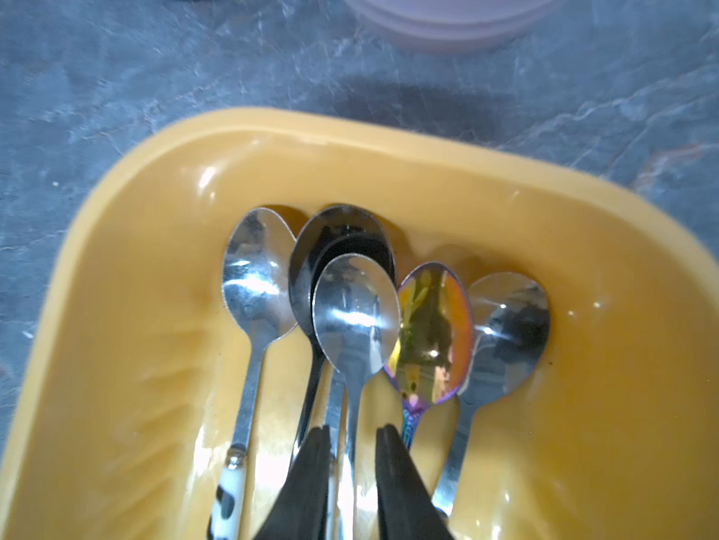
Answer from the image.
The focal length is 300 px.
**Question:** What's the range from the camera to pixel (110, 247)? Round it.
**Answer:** 8 centimetres.

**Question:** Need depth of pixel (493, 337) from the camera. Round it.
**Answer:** 11 centimetres.

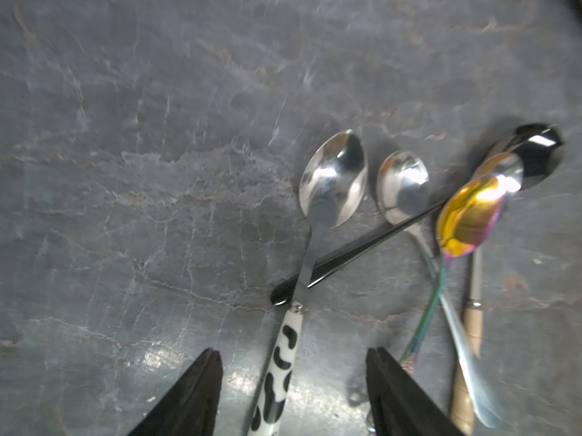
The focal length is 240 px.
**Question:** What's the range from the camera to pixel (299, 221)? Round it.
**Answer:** 15 centimetres.

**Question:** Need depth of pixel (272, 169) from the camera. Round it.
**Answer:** 15 centimetres.

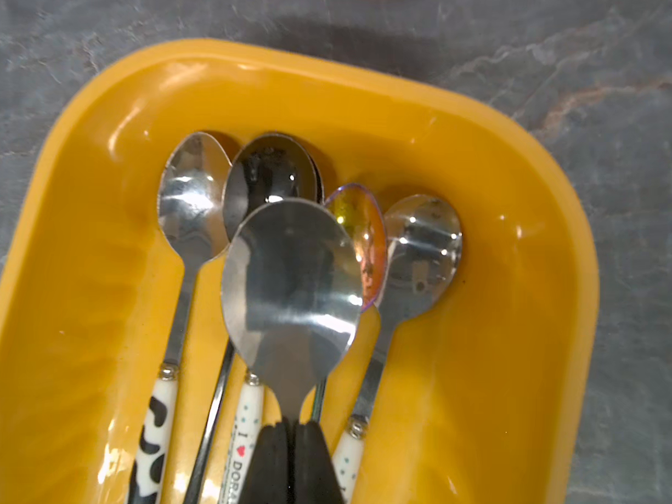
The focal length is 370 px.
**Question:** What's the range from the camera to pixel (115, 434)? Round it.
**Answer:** 16 centimetres.

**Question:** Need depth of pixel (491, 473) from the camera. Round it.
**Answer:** 13 centimetres.

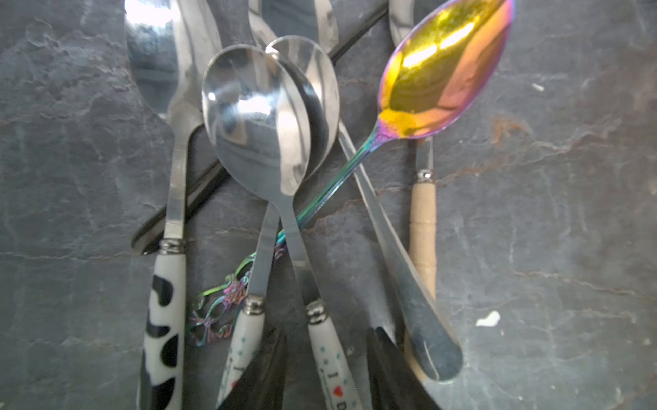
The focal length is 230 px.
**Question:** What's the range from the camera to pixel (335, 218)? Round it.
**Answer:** 10 centimetres.

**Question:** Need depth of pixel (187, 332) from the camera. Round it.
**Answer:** 10 centimetres.

